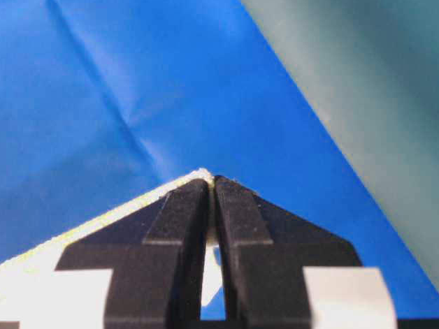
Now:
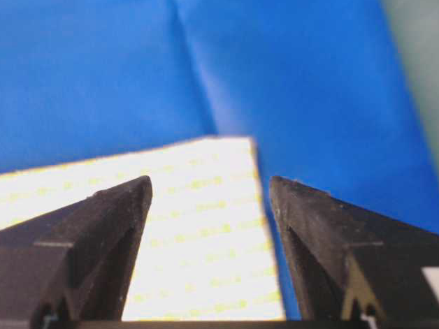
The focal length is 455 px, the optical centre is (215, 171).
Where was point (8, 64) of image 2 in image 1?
out of view
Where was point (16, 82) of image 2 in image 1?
out of view
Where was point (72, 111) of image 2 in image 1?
out of view
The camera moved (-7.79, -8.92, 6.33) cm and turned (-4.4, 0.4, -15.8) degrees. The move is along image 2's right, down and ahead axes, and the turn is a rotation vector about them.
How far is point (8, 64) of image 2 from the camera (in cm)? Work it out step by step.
In image 1: out of view, so can't triangulate
Depth ≈ 27.9 cm
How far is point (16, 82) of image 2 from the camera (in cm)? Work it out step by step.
In image 1: out of view, so can't triangulate
Depth ≈ 27.7 cm
